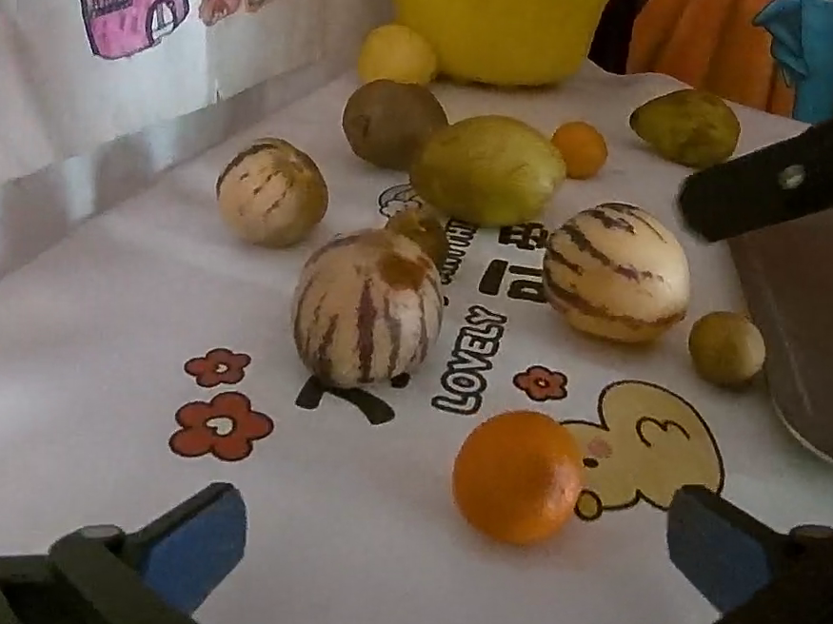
The small orange at 521,461 less wide than 8 centimetres?
yes
depth of the kiwi at 388,118
Depth: 37 centimetres.
Estimate the camera's range to the small orange at 521,461.
That's 16 centimetres.
